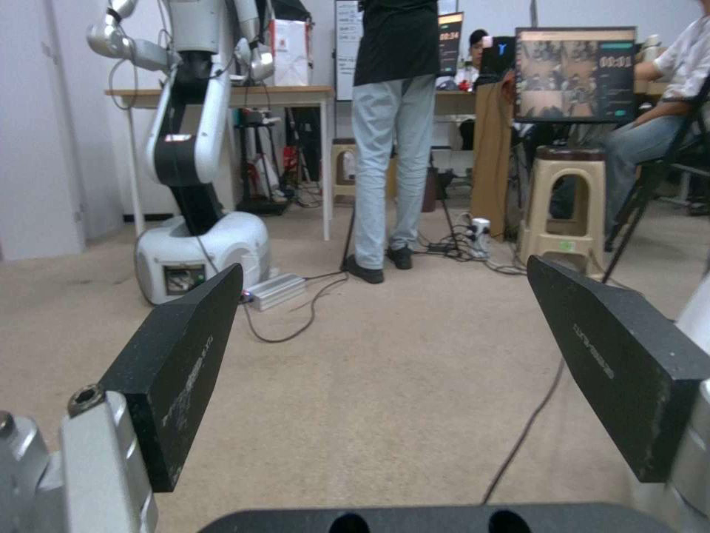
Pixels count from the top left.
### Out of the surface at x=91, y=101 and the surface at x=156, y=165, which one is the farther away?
The surface at x=91, y=101.

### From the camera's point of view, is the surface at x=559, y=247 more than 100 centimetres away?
Yes.

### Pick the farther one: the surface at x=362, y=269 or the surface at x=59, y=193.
The surface at x=59, y=193.

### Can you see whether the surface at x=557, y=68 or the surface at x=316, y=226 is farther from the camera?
The surface at x=316, y=226.

